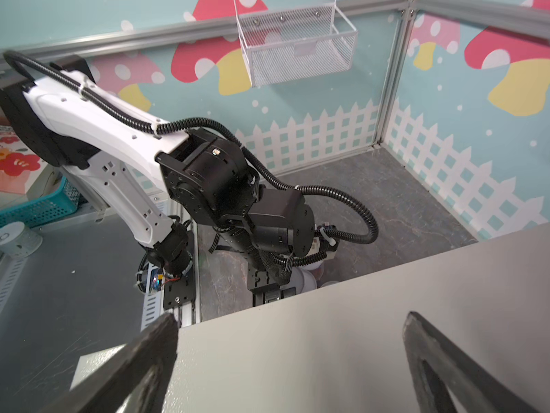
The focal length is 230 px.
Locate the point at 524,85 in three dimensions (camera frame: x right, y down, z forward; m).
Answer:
(0.504, -0.228, 0.425)

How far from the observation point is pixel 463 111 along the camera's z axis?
0.559 meters

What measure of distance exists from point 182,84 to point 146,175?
457 millimetres

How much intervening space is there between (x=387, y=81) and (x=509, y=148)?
0.414 metres

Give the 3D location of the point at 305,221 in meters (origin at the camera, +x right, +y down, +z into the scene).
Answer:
(0.036, 0.016, 0.268)

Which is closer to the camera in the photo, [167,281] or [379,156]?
[167,281]

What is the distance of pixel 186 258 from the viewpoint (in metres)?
0.591

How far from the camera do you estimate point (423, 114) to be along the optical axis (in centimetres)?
68.0

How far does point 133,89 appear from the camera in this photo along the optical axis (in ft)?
1.987

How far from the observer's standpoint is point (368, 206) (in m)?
0.679

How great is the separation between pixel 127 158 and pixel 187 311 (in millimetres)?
389

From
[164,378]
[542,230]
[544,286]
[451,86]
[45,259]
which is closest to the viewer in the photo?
[164,378]

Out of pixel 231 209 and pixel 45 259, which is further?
pixel 45 259

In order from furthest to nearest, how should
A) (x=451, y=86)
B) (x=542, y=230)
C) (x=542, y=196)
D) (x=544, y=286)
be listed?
(x=451, y=86) > (x=542, y=196) > (x=542, y=230) > (x=544, y=286)

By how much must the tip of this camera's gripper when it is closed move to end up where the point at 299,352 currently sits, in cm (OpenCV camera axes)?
(1.2, 4.7, 6.5)

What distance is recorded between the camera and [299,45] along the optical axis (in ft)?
1.565

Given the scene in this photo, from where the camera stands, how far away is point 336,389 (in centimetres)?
14.7

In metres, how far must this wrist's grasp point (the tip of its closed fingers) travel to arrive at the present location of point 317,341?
0.084

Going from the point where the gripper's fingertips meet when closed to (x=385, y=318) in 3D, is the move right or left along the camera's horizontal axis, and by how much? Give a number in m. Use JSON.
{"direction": "right", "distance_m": 0.076}

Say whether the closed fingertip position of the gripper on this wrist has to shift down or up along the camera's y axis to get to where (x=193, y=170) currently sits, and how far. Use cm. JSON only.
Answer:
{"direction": "up", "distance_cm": 8.1}

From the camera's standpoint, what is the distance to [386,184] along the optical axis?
2.375 ft

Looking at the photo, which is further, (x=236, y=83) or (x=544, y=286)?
(x=236, y=83)

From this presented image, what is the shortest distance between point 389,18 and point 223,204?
0.741 m

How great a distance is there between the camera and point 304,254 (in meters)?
0.278

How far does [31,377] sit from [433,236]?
0.944 m

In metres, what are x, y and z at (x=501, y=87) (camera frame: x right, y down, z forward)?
(0.496, -0.242, 0.463)

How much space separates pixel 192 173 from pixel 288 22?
52.7 centimetres
